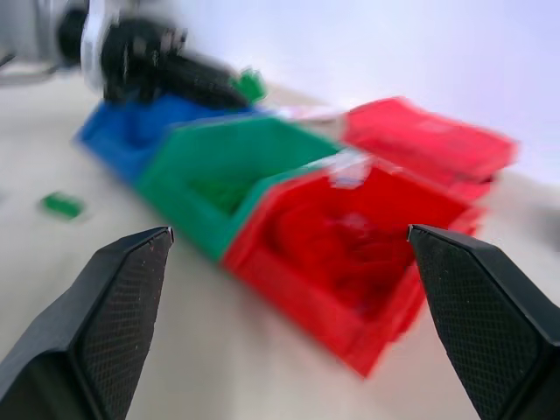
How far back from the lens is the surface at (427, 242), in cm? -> Roughly 9.3 centimeters.
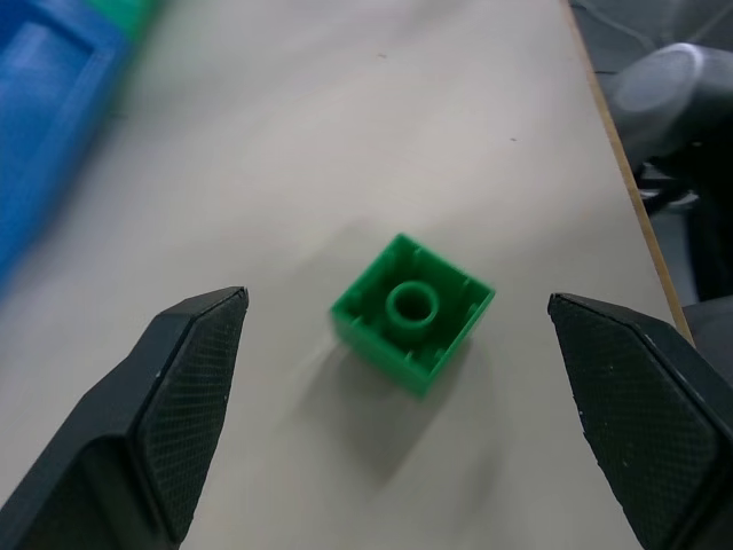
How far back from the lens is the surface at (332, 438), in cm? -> Roughly 12.5 centimeters.
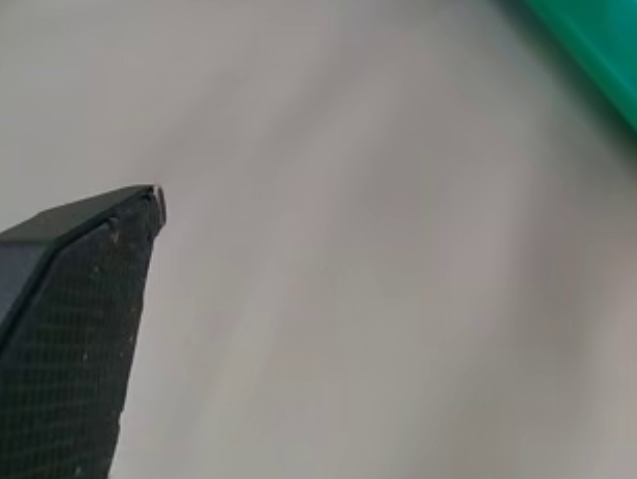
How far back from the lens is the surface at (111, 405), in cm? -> Roughly 8.9 centimeters.
